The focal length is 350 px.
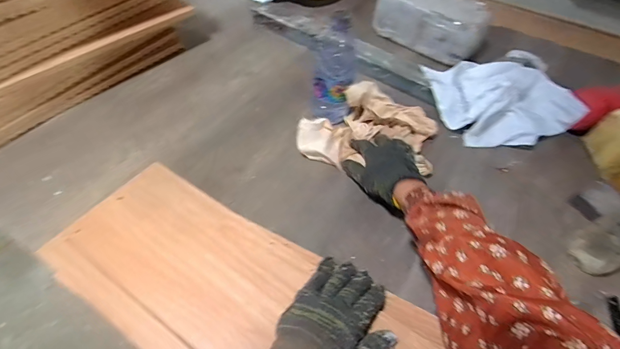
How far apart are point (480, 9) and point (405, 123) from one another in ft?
1.11

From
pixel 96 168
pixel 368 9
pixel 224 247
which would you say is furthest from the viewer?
pixel 368 9

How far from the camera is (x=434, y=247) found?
0.38m

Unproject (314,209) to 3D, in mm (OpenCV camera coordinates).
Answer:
(7, 54, 535)

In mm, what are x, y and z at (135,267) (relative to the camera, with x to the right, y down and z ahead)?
(-212, 113, 424)

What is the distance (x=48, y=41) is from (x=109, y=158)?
0.21 meters

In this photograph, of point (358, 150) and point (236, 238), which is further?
point (358, 150)

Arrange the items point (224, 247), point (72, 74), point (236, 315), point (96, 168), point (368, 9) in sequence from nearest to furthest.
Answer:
1. point (236, 315)
2. point (224, 247)
3. point (96, 168)
4. point (72, 74)
5. point (368, 9)

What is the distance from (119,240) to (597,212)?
2.229ft

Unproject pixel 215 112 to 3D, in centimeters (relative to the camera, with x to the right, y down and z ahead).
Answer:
(-17.3, -11.4, 63.9)

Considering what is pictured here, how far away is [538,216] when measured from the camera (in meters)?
0.54

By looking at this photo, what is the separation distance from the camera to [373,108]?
2.042 ft

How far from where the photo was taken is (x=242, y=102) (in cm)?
66.1

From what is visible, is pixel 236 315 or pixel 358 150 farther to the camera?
pixel 358 150

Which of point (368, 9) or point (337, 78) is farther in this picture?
point (368, 9)

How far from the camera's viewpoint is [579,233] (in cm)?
48.6

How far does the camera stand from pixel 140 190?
1.618 feet

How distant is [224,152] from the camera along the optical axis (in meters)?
0.59

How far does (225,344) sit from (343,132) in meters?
0.37

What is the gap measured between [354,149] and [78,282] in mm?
430

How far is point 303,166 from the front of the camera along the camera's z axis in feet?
1.92

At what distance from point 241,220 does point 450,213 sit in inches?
10.54

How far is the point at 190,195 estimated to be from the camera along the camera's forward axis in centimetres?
49.1
